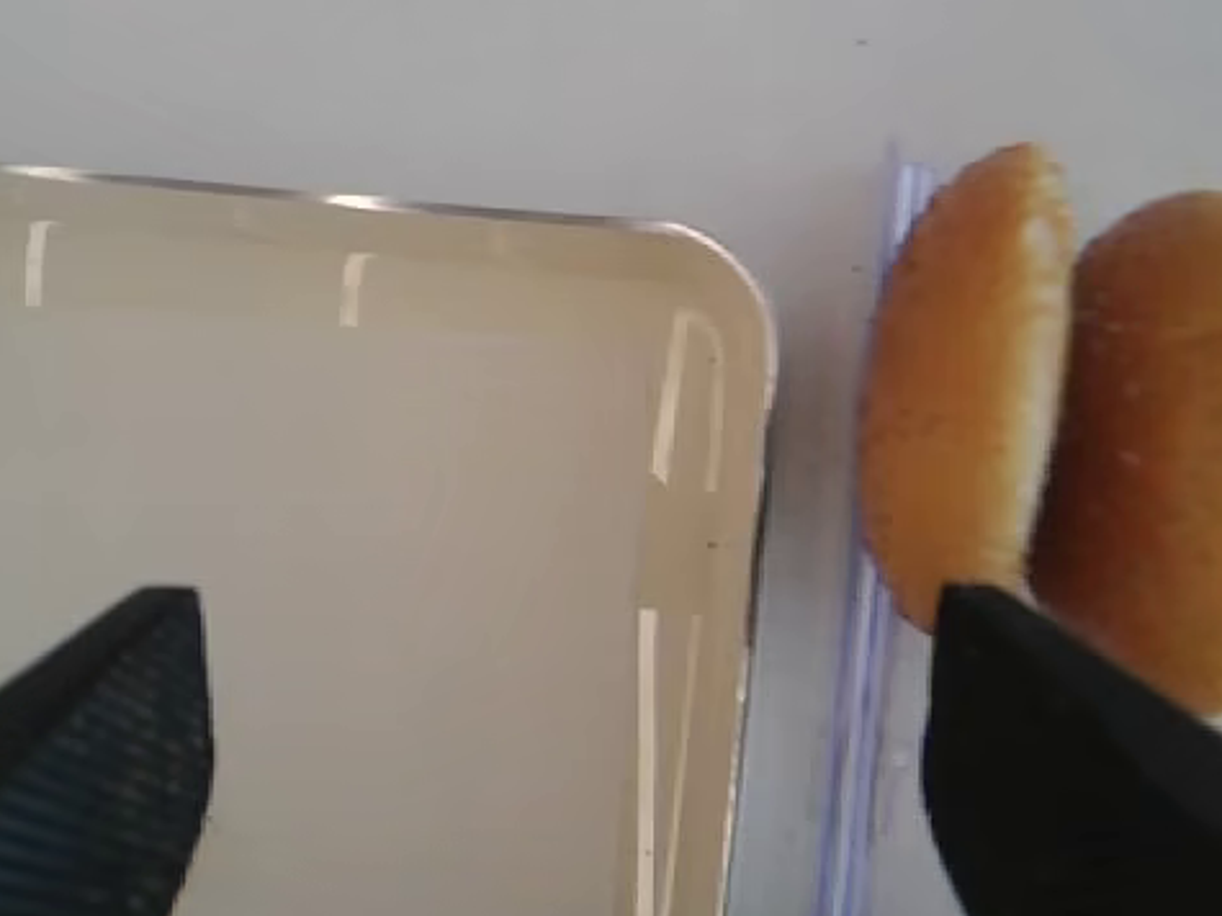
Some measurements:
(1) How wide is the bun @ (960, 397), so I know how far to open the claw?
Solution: 3.2 centimetres
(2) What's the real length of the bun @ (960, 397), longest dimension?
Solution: 8.2 centimetres
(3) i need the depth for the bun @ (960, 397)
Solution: 19.7 centimetres
